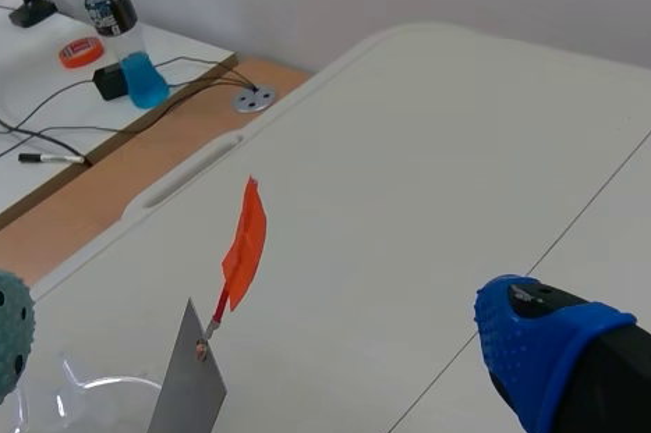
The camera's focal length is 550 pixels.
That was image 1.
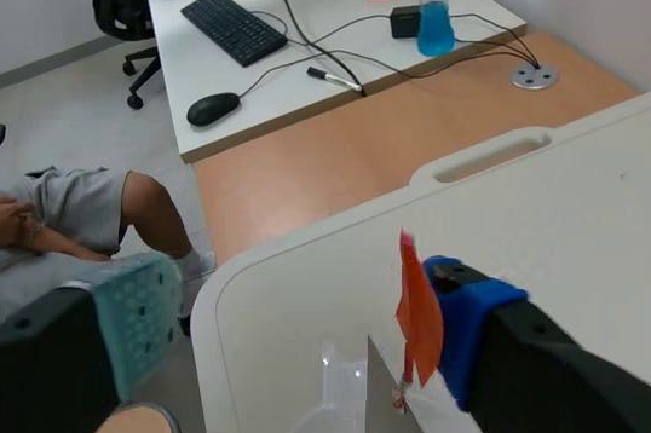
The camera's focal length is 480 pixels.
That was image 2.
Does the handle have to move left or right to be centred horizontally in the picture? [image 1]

Right

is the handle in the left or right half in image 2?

Right

